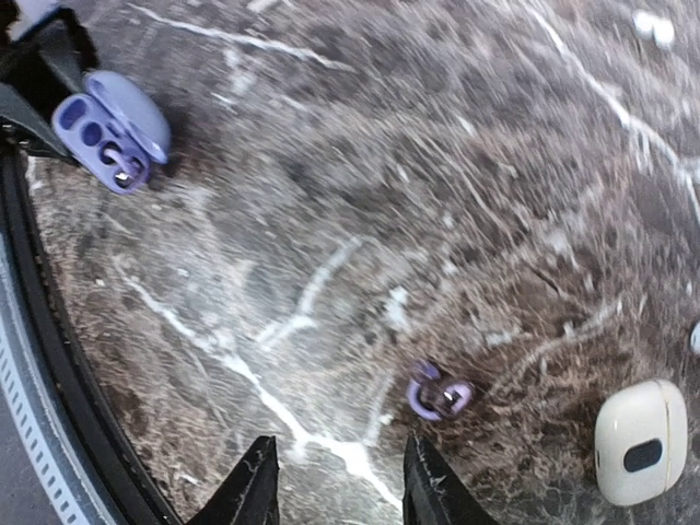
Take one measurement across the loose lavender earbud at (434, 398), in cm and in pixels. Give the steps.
Real span ≈ 2.1 cm
Edges: (424, 418), (448, 374)
Span in the image = √((448 − 424)² + (418 − 374)²) = 50 px
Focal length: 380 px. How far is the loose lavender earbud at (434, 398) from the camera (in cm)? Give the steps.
Depth = focal length × real span ÷ span in the image = 380 × 2.1 ÷ 50 = 16.0 cm
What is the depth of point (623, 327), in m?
0.133
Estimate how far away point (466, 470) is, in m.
0.140
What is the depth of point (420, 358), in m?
0.154
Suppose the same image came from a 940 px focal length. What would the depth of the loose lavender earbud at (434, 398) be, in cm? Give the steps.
Depth = focal length × real span ÷ span in the image = 940 × 2.1 ÷ 50 = 39.5 cm
